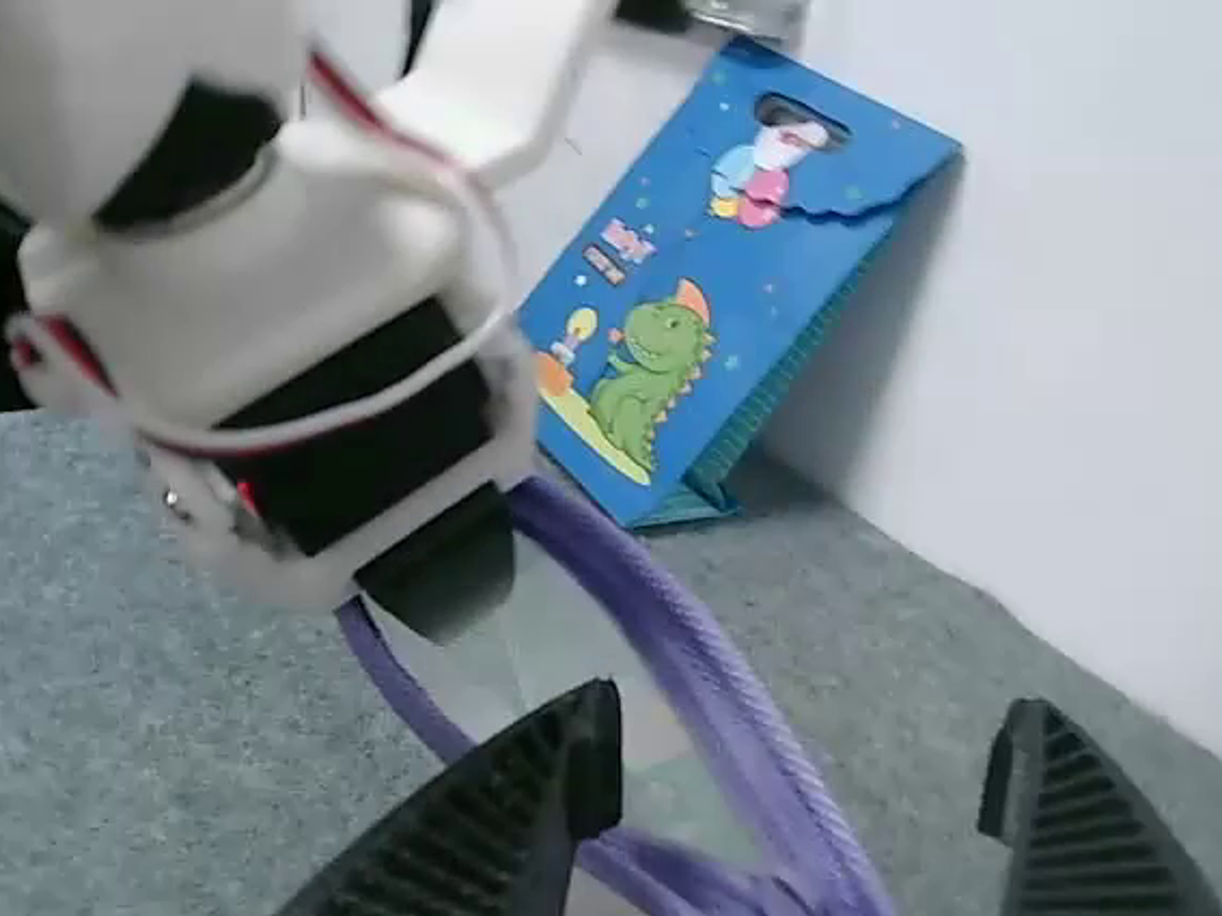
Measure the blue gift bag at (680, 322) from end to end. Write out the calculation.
Physical span ≈ 25.8 cm
Edges: (580, 483), (831, 83)
Span in the image = √((831 - 580)² + (483 - 83)²) = 472 px
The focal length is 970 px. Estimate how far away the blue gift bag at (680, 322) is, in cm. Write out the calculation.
Depth = focal length · physical span / span in the image = 970 · 25.8 / 472 = 53.0 cm
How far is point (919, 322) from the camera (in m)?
0.525
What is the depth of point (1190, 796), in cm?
42.7
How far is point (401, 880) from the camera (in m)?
0.087
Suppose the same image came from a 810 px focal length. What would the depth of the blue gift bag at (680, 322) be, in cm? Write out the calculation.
Depth = focal length · physical span / span in the image = 810 · 25.8 / 472 = 44.3 cm
